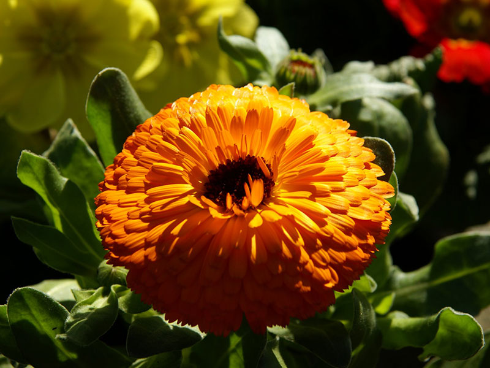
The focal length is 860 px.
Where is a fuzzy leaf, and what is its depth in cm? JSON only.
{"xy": [62, 203], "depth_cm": 21.7}
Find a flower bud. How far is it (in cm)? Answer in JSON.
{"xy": [302, 72], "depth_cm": 22.8}
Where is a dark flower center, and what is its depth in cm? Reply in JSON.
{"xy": [236, 180], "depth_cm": 19.5}
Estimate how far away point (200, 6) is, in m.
0.271
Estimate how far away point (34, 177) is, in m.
0.211
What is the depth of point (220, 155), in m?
0.192
